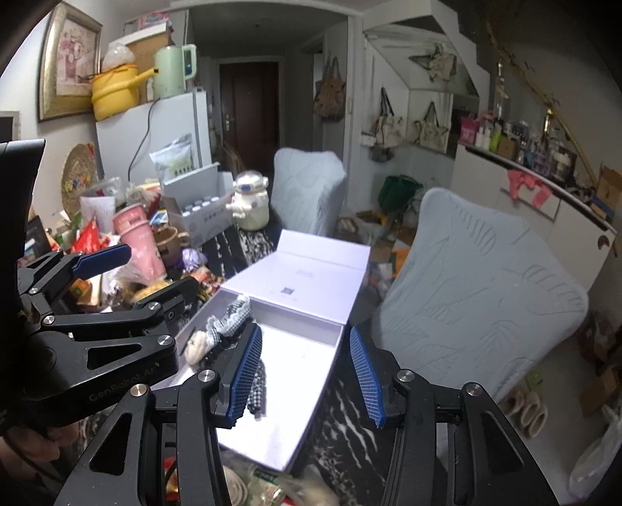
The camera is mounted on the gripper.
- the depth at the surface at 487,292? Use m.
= 0.373
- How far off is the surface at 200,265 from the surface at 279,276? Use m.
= 0.191
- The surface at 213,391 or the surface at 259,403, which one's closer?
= surface at 213,391
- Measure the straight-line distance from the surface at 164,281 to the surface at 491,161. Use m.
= 1.641
